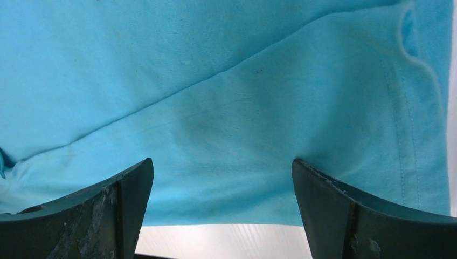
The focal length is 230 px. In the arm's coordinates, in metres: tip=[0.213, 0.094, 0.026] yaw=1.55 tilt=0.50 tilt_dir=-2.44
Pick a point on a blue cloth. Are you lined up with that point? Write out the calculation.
Blue cloth: pixel (222, 87)
Going straight down, the gripper lands at: (229, 152)
Offset right in the picture ≈ -0.006 m
Offset up in the picture ≈ 0.045 m
Picture right, in the arm's axes = (cos(yaw), sin(yaw)) = (cos(1.55), sin(1.55)) = (0.021, 1.000)
Picture up, in the arm's axes = (-sin(yaw), cos(yaw)) = (-1.000, 0.021)
Move = offset right × picture right + offset up × picture up = -0.006 × (0.021, 1.000) + 0.045 × (-1.000, 0.021) = (-0.045, -0.005) m
Goal = tip + move = (0.213, 0.094) + (-0.045, -0.005) = (0.168, 0.089) m
Distance to move = √((-0.045)² + (-0.005)²) = 0.045 m
Lined up (within 0.02 m)? 0.045 ≥ 0.02, so no
